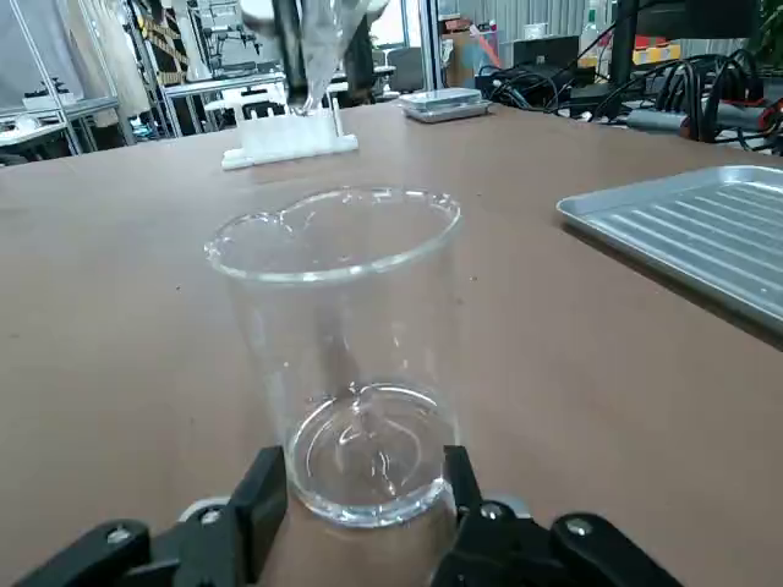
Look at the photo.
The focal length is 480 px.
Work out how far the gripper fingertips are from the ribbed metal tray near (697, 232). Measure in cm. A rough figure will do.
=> 30
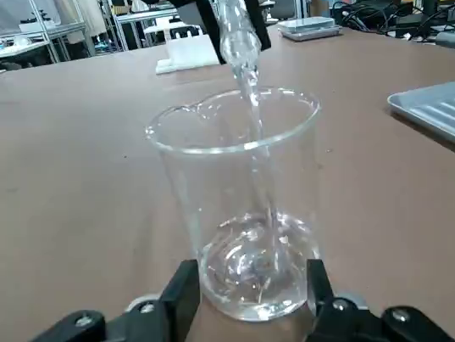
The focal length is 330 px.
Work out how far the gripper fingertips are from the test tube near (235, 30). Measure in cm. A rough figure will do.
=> 14
